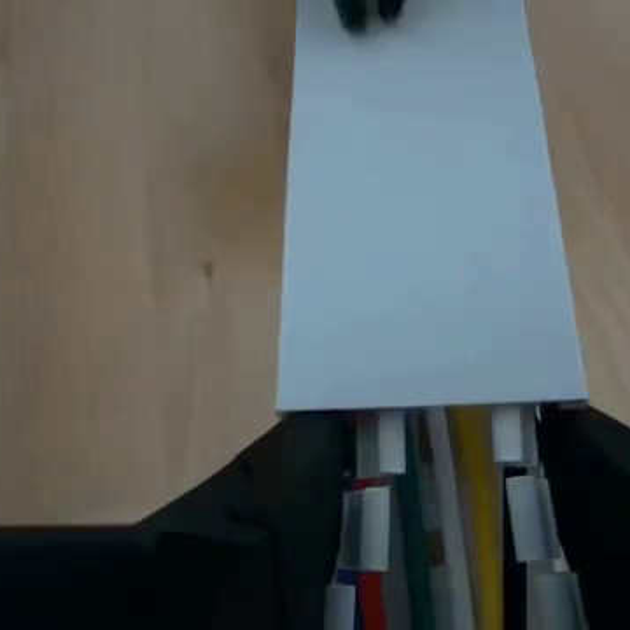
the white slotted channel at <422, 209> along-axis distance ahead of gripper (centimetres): 1.2
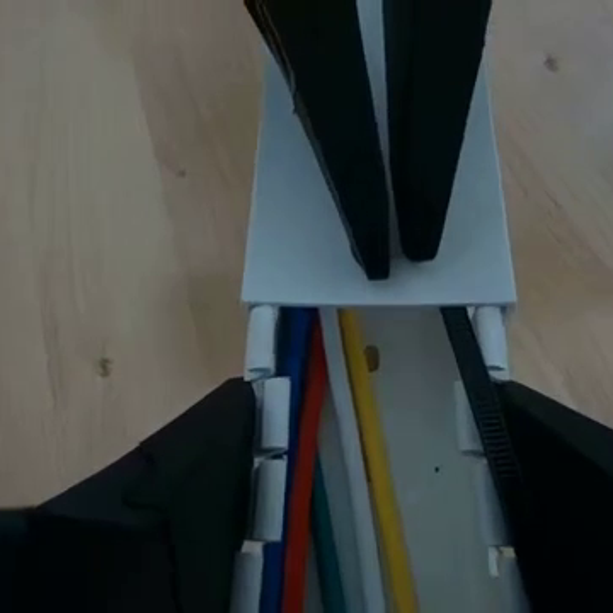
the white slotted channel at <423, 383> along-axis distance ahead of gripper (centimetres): 3.1
